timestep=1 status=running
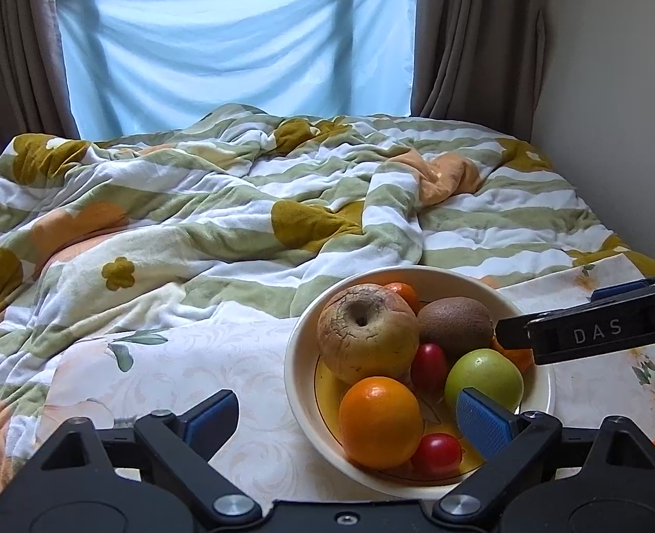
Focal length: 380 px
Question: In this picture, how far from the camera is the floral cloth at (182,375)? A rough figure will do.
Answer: The floral cloth at (182,375) appears at a camera distance of 29 centimetres.

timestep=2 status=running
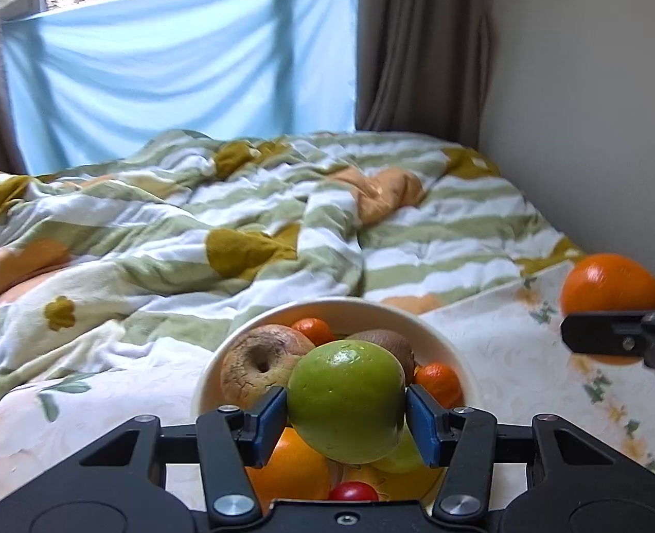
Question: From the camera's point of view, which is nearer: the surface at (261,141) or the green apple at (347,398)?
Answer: Of the surface at (261,141) and the green apple at (347,398), the lower depth value goes to the green apple at (347,398).

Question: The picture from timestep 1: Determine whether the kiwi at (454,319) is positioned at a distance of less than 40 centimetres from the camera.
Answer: yep

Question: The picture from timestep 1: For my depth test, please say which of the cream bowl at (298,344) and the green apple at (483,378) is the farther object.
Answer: Of the two, the cream bowl at (298,344) and the green apple at (483,378), the farther is the cream bowl.

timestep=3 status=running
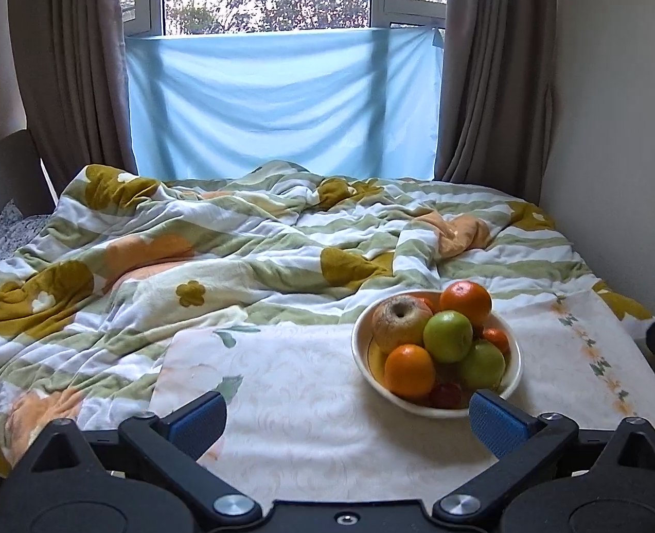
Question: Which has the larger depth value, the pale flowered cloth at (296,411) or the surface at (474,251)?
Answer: Out of the pale flowered cloth at (296,411) and the surface at (474,251), the one further from the camera is the surface at (474,251).

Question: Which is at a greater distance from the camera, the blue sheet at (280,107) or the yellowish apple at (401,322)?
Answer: In terms of distance to the camera, between the blue sheet at (280,107) and the yellowish apple at (401,322) the larger belongs to the blue sheet.

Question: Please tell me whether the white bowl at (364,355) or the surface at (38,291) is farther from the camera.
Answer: Of the white bowl at (364,355) and the surface at (38,291), the one with the larger depth is the surface at (38,291).

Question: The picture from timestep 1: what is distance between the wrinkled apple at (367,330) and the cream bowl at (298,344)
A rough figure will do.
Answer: The Euclidean distance from the wrinkled apple at (367,330) to the cream bowl at (298,344) measures 6 centimetres.

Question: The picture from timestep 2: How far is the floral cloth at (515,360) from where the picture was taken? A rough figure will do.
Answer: Looking through the camera, the floral cloth at (515,360) is about 30 centimetres away.

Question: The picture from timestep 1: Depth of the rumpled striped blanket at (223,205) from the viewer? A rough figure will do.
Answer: The camera depth at the rumpled striped blanket at (223,205) is 74 centimetres.

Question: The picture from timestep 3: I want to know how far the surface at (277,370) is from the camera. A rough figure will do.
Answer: The distance from the camera to the surface at (277,370) is 42 centimetres.

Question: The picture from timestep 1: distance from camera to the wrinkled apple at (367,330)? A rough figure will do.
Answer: The camera sees the wrinkled apple at (367,330) at a depth of 24 centimetres.

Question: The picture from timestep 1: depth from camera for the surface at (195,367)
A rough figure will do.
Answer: In camera coordinates, the surface at (195,367) has a depth of 29 centimetres.

